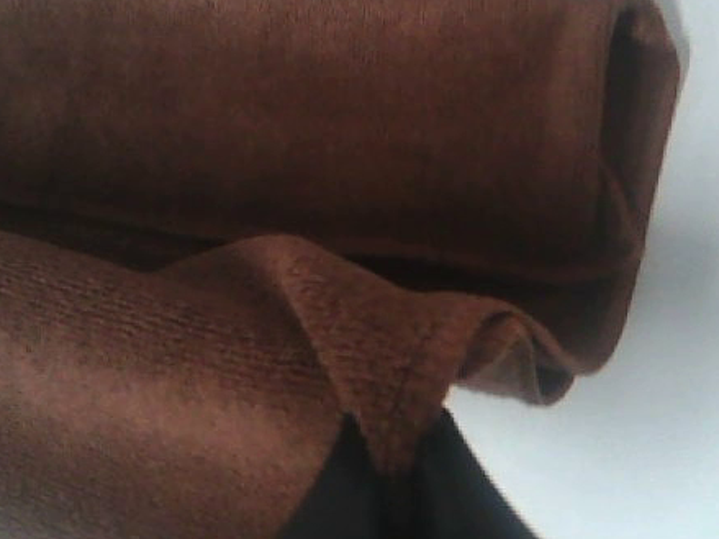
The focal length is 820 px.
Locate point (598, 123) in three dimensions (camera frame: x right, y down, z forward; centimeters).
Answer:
(5.5, -3.3, 18.6)

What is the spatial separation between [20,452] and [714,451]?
14.5cm

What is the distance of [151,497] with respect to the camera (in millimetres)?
141

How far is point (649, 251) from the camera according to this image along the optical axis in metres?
0.186

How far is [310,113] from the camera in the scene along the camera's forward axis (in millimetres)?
216

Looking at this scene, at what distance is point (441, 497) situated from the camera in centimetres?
9.1

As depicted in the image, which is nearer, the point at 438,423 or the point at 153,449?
the point at 438,423

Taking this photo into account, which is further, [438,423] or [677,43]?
[677,43]

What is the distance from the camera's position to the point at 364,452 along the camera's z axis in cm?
10.1

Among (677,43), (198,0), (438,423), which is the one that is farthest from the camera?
(198,0)

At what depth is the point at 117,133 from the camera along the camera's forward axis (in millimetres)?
241

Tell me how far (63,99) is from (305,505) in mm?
193

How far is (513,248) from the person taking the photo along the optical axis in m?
0.200

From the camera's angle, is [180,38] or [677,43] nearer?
[677,43]

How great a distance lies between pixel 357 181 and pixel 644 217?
7.2cm

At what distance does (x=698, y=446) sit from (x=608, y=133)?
7.4 cm

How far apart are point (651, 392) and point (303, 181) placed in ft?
0.336

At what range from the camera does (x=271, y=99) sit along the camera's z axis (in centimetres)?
22.0

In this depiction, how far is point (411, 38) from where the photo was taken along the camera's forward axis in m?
0.203

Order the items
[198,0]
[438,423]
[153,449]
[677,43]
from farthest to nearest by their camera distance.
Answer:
[198,0], [677,43], [153,449], [438,423]

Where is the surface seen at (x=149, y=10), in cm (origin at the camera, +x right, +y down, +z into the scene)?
(-5.9, -7.3, 23.2)

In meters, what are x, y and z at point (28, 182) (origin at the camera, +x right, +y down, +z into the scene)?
(-0.101, -0.027, 0.257)

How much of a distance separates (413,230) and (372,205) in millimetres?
13
